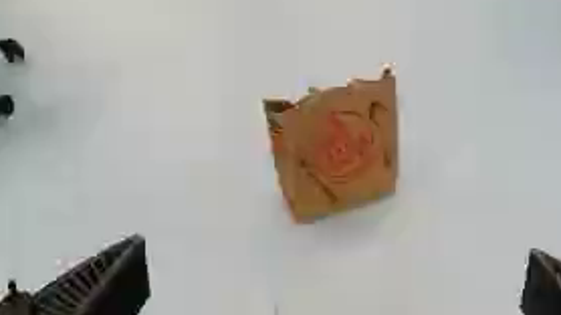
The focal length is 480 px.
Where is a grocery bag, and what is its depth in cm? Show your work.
Pixel: (335, 150)
Edges: (275, 164), (397, 130)
Apparent size = sqrt((397 - 275)**2 + (164 - 130)**2) = 127 px
True size ~ 33.3 cm
Depth = focal length * true size / apparent size = 480 * 33.3 / 127 = 125.9 cm
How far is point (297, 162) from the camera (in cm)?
120.2
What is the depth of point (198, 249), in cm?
120.6
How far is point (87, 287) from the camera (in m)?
0.145
